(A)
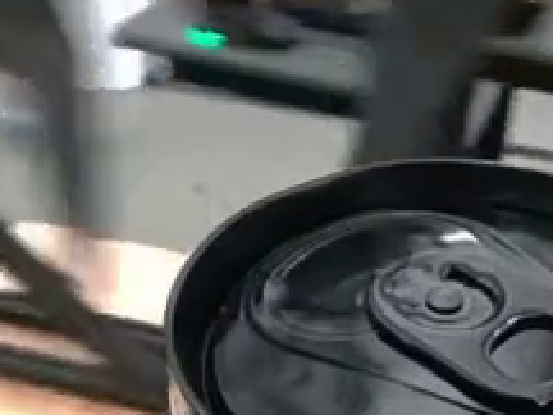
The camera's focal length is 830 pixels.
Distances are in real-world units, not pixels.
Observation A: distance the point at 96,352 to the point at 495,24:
455 millimetres
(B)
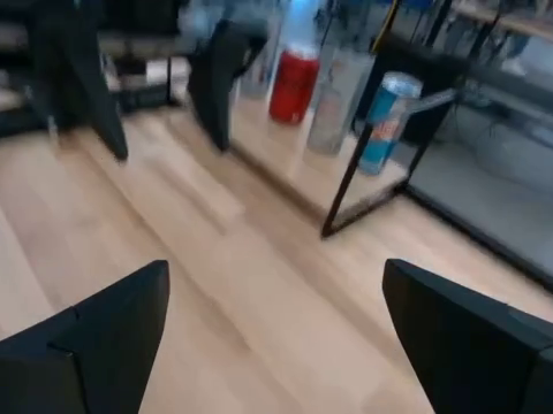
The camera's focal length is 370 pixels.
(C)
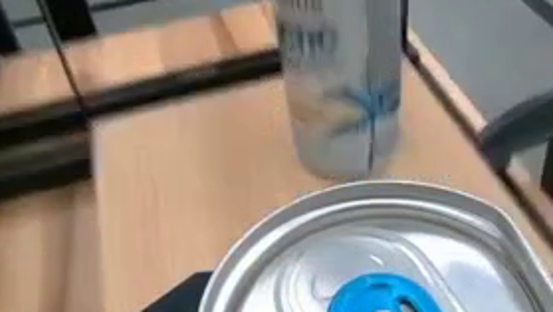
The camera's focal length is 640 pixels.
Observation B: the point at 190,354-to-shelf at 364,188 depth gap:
199 millimetres
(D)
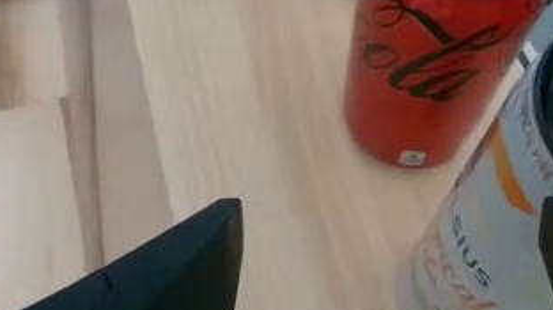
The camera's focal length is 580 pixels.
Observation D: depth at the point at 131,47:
361 millimetres
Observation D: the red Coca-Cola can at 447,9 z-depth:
171 millimetres
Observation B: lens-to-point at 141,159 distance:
571 millimetres
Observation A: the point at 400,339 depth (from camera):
79 millimetres
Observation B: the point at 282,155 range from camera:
579 millimetres
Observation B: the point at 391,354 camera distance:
407 millimetres
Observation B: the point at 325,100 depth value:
556 millimetres
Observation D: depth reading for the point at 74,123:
338 millimetres
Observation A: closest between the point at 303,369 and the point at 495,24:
the point at 303,369
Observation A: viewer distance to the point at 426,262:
88 millimetres
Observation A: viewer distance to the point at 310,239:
94 millimetres
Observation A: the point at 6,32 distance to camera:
194 millimetres
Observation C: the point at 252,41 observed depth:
531 millimetres
